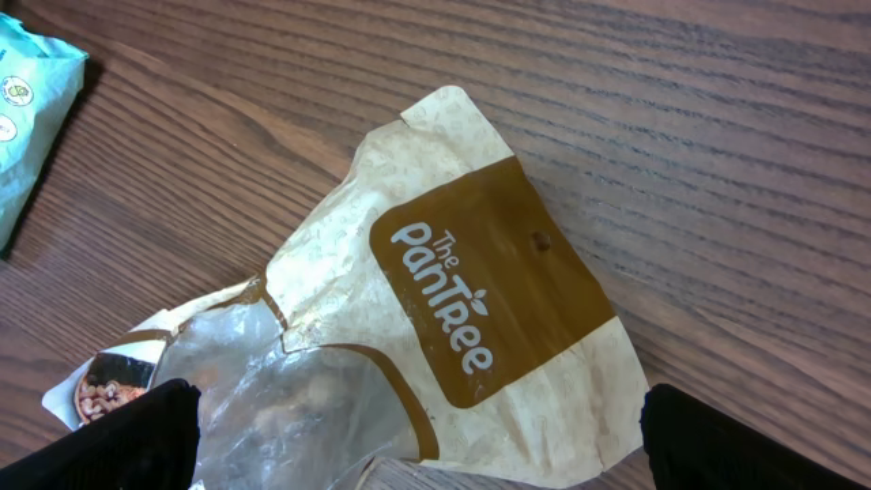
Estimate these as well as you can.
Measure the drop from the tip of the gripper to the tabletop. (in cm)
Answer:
9.1 cm
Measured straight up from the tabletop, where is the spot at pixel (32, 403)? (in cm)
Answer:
0.0 cm
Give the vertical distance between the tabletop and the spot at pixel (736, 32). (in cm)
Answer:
0.0 cm
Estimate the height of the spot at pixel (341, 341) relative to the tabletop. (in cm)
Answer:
3.9 cm
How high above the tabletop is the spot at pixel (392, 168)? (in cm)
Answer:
2.5 cm
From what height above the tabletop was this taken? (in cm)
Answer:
18.3 cm
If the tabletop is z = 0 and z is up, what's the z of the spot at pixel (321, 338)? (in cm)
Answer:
3.7 cm
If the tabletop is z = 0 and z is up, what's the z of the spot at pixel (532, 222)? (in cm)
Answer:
2.0 cm
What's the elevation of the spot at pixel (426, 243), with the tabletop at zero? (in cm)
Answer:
3.8 cm
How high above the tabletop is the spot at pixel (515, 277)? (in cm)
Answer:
3.3 cm
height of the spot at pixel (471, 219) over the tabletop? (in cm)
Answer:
3.0 cm
